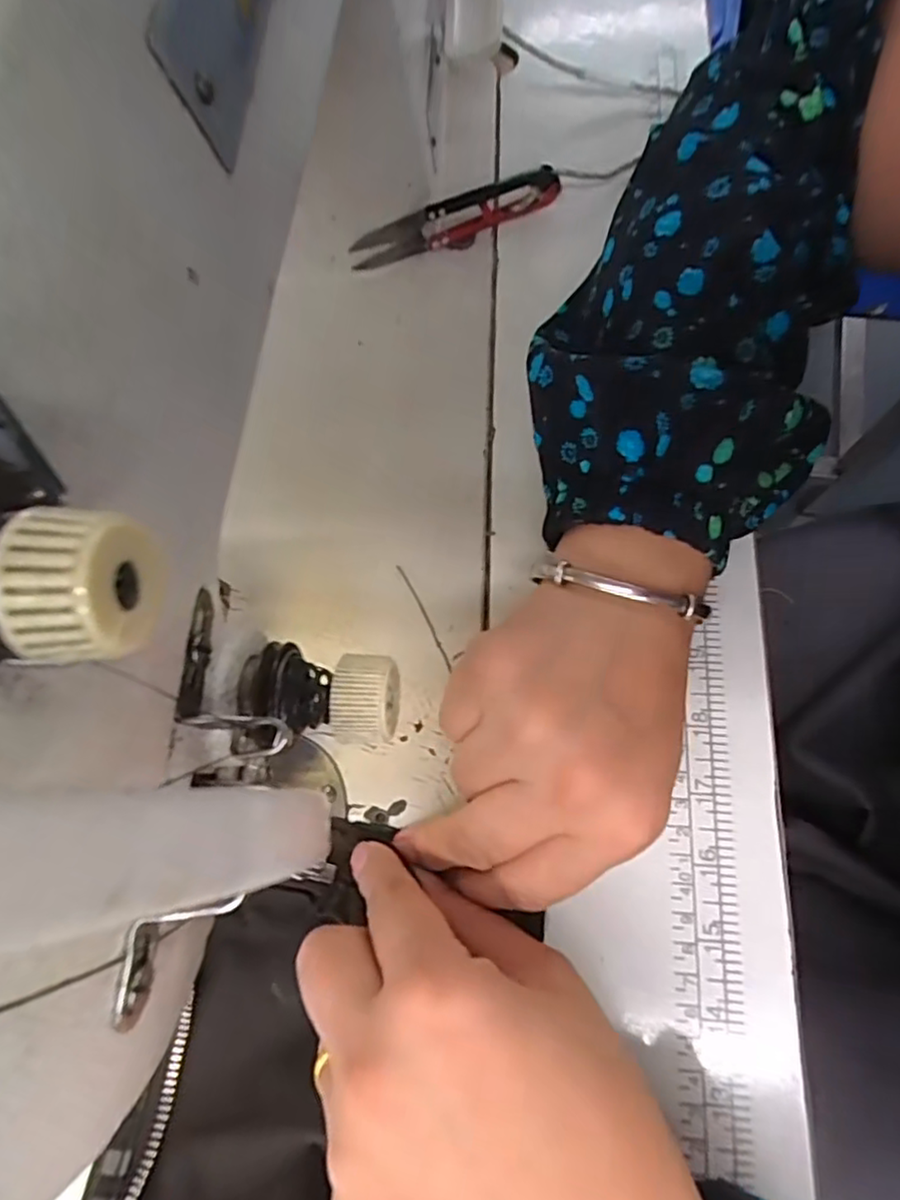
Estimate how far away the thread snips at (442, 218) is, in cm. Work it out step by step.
Edges: (353, 265), (562, 189)
True size ≈ 10.7 cm
Apparent size = √((562 − 353)² + (265 − 189)²) = 222 px
Focal length ≈ 650 px
Distance = focal length × true size ÷ apparent size = 650 × 10.7 ÷ 222 = 31.3 cm
